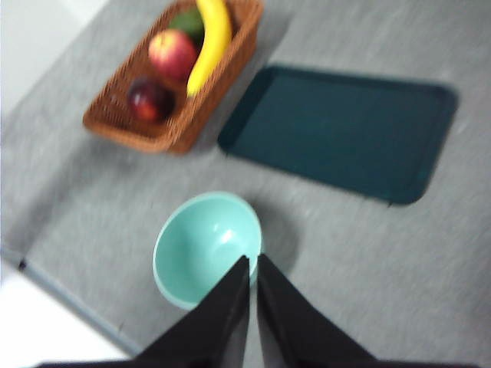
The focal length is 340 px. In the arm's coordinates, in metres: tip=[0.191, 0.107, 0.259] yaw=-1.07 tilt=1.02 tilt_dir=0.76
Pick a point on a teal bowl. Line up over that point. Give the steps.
Teal bowl: pixel (205, 247)
Where the gripper would land: (353, 357)
Error right in the picture ≈ -0.145 m
Error up in the picture ≈ 0.117 m
Picture right, in the arm's axes = (cos(yaw), sin(yaw)) = (cos(-1.07), sin(-1.07)) = (0.480, -0.877)
Picture up, in the arm's axes = (-sin(yaw), cos(yaw)) = (0.877, 0.480)
Move = error right × picture right + error up × picture up = -0.145 × (0.480, -0.877) + 0.117 × (0.877, 0.480) = (0.033, 0.183) m
Target = tip + move = (0.191, 0.107) + (0.033, 0.183) = (0.224, 0.290) m
Length of the move = √(0.033² + 0.183²) = 0.186 m
Lined up before moving (within 0.02 m)? 0.186 ≥ 0.02, so no
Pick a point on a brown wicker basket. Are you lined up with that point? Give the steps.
Brown wicker basket: pixel (173, 133)
Where the gripper would land: (353, 357)
Error right in the picture ≈ -0.172 m
Error up in the picture ≈ 0.254 m
Picture right, in the arm's axes = (cos(yaw), sin(yaw)) = (cos(-1.07), sin(-1.07)) = (0.480, -0.877)
Picture up, in the arm's axes = (-sin(yaw), cos(yaw)) = (0.877, 0.480)
Move = error right × picture right + error up × picture up = -0.172 × (0.480, -0.877) + 0.254 × (0.877, 0.480) = (0.140, 0.273) m
Target = tip + move = (0.191, 0.107) + (0.140, 0.273) = (0.331, 0.380) m
Length of the move = √(0.140² + 0.273²) = 0.307 m
Lined up (within 0.02 m)? 0.307 ≥ 0.02, so no
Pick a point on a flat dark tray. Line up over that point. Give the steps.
Flat dark tray: pixel (341, 130)
Where the gripper would land: (353, 357)
Error right in the picture ≈ 0.027 m, after correcting for the viewing angle (in raw pixels, the point is left of the landing spot)
Error up in the picture ≈ 0.244 m
Picture right, in the arm's axes = (cos(yaw), sin(yaw)) = (cos(-1.07), sin(-1.07)) = (0.480, -0.877)
Picture up, in the arm's axes = (-sin(yaw), cos(yaw)) = (0.877, 0.480)
Move = error right × picture right + error up × picture up = 0.027 × (0.480, -0.877) + 0.244 × (0.877, 0.480) = (0.227, 0.093) m
Target = tip + move = (0.191, 0.107) + (0.227, 0.093) = (0.418, 0.200) m
Length of the move = √(0.227² + 0.093²) = 0.245 m
Lined up before moving (within 0.02 m)? 0.245 ≥ 0.02, so no
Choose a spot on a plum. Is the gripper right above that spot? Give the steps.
Plum: pixel (149, 100)
Where the gripper would land: (353, 357)
Error right in the picture ≈ -0.222 m
Error up in the picture ≈ 0.331 m
Picture right, in the arm's axes = (cos(yaw), sin(yaw)) = (cos(-1.07), sin(-1.07)) = (0.480, -0.877)
Picture up, in the arm's axes = (-sin(yaw), cos(yaw)) = (0.877, 0.480)
Move = error right × picture right + error up × picture up = -0.222 × (0.480, -0.877) + 0.331 × (0.877, 0.480) = (0.184, 0.354) m
Target = tip + move = (0.191, 0.107) + (0.184, 0.354) = (0.375, 0.461) m
Length of the move = √(0.184² + 0.354²) = 0.399 m
Lined up (within 0.02 m)? 0.399 ≥ 0.02, so no
